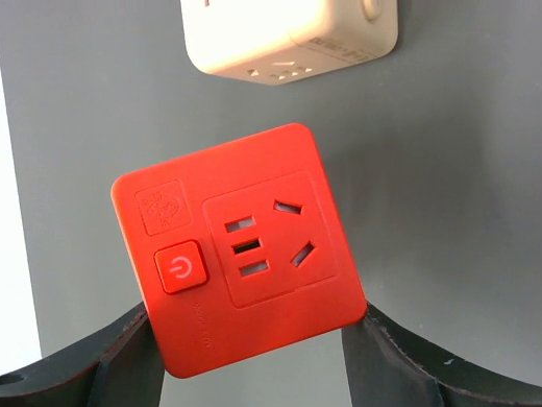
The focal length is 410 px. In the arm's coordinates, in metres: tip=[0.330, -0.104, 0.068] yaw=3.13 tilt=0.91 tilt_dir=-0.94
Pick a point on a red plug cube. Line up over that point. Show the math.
Red plug cube: pixel (238, 244)
Spot straight below the gripper: (327, 274)
Gap right in the picture ≈ 0.017 m (measured parallel to the ground, though from here the point appears left of the landing spot)
Gap up in the picture ≈ 0.028 m
Picture right, in the arm's axes = (cos(yaw), sin(yaw)) = (cos(3.13), sin(3.13)) = (-1.000, 0.012)
Picture up, in the arm's axes = (-sin(yaw), cos(yaw)) = (-0.012, -1.000)
Move = gap right * picture right + gap up * picture up = 0.017 * (-1.000, 0.012) + 0.028 * (-0.012, -1.000) = (-0.017, -0.028) m
Goal = tip + move = (0.330, -0.104) + (-0.017, -0.028) = (0.313, -0.132) m
Length of the move = sqrt((-0.017)^2 + (-0.028)^2) = 0.033 m
Already lined up (within 0.02 m)? 0.033 >= 0.02, so no
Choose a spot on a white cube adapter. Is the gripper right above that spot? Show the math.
White cube adapter: pixel (272, 42)
Spot straight below the gripper: (327, 274)
Gap right in the picture ≈ 0.009 m (measured parallel to the ground, though from here the point appears left of the landing spot)
Gap up in the picture ≈ 0.087 m
Picture right, in the arm's axes = (cos(yaw), sin(yaw)) = (cos(3.13), sin(3.13)) = (-1.000, 0.012)
Picture up, in the arm's axes = (-sin(yaw), cos(yaw)) = (-0.012, -1.000)
Move = gap right * picture right + gap up * picture up = 0.009 * (-1.000, 0.012) + 0.087 * (-0.012, -1.000) = (-0.010, -0.087) m
Goal = tip + move = (0.330, -0.104) + (-0.010, -0.087) = (0.320, -0.191) m
Length of the move = sqrt((-0.010)^2 + (-0.087)^2) = 0.088 m
Lined up (within 0.02 m)? 0.088 >= 0.02, so no
